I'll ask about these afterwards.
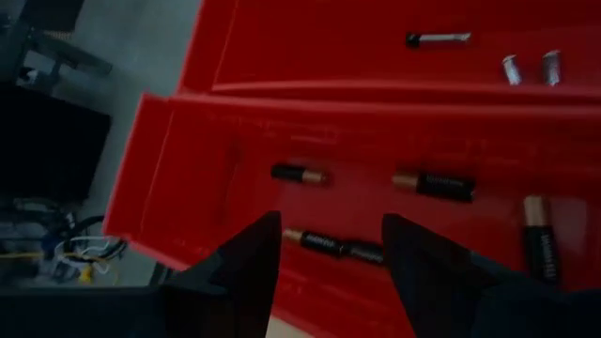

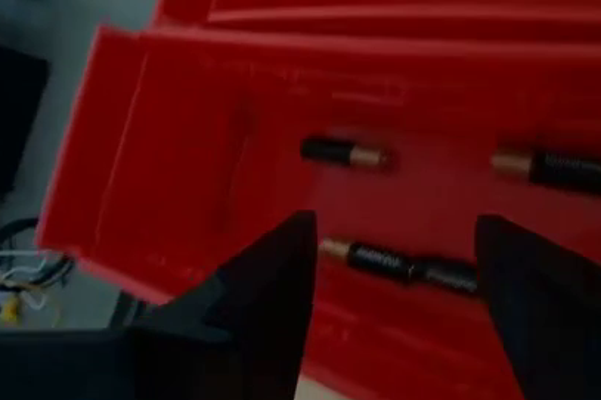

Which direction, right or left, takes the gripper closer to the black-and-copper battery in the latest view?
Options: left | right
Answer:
right
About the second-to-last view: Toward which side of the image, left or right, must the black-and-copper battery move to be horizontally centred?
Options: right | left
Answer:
left
